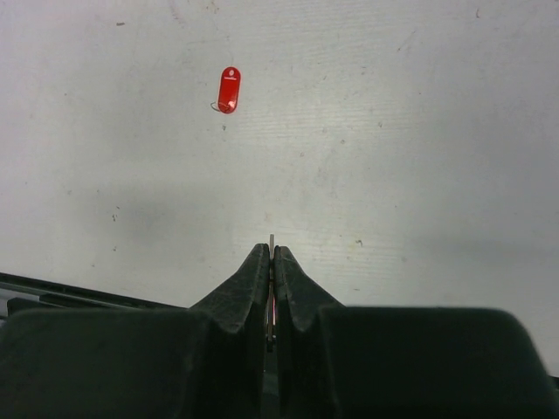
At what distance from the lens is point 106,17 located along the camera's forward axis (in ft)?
1.35

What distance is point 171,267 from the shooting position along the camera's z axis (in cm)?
43.2

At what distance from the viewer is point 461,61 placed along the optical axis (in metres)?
0.29

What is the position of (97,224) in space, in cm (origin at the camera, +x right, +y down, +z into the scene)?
(-24.5, 2.2, 46.5)

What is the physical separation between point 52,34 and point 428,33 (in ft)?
1.50

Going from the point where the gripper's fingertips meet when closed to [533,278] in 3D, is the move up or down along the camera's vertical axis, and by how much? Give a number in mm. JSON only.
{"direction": "down", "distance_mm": 43}

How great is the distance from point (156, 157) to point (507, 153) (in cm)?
36.5

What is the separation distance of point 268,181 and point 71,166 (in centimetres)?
29.1

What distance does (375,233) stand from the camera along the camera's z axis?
0.34 meters

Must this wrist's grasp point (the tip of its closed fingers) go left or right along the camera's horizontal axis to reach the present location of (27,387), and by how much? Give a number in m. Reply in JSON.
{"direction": "left", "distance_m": 0.018}

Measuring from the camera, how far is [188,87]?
387mm

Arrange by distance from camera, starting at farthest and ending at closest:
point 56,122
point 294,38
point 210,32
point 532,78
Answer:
point 56,122 → point 210,32 → point 294,38 → point 532,78

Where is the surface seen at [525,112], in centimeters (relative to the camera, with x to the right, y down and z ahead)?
(20.6, -8.0, 28.2)

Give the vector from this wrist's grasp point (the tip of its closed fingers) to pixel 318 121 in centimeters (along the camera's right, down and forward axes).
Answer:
(4.3, -10.5, 19.3)

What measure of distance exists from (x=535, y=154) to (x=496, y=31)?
4.19 inches

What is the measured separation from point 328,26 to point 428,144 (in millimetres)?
146

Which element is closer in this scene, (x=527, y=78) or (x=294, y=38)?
(x=527, y=78)

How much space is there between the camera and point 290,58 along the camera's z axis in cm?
34.3

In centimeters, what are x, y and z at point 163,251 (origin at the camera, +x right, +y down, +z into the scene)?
(-14.3, 5.5, 43.2)

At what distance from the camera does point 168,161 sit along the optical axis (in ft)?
1.35

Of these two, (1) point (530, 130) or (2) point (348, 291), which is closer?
(1) point (530, 130)

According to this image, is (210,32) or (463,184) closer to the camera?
(463,184)

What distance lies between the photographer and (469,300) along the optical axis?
319 millimetres

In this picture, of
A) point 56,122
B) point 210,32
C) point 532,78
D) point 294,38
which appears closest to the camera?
point 532,78

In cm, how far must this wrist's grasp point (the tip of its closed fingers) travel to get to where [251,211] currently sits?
23.5

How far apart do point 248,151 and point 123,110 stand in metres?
0.18

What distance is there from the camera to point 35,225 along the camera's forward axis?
50.9 centimetres
